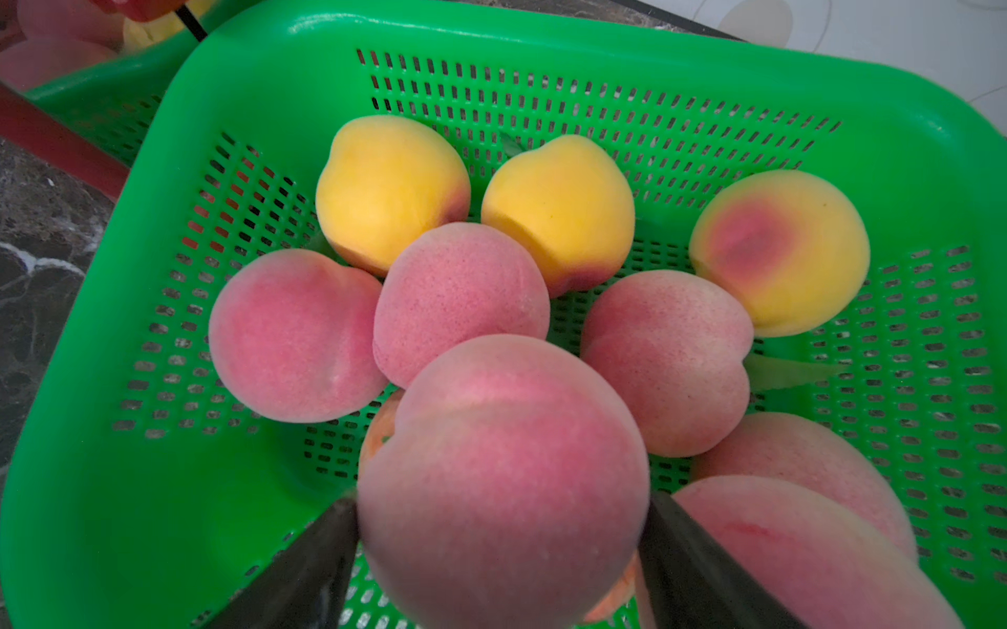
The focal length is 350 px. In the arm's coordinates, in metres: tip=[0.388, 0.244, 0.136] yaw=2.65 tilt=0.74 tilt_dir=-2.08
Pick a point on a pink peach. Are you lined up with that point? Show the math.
Pink peach: at (502, 463)
Where the gripper would land if lowered straight down: (504, 513)
Gap right in the image ≈ -0.001 m
Gap up in the image ≈ 0.014 m
Image right, in the arm's axes = (cos(yaw), sin(yaw)) = (cos(2.65), sin(2.65)) = (-0.882, 0.472)
Image up, in the arm's axes = (-sin(yaw), cos(yaw)) = (-0.472, -0.882)
Move = gap right × image right + gap up × image up = -0.001 × (-0.882, 0.472) + 0.014 × (-0.472, -0.882) = (-0.006, -0.013) m
New position = tip + move = (0.388, 0.244) + (-0.006, -0.013) = (0.382, 0.231) m
Distance to move = √((-0.006)² + (-0.013)²) = 0.014 m
Lined up (within 0.02 m)? 0.014 < 0.02, so yes
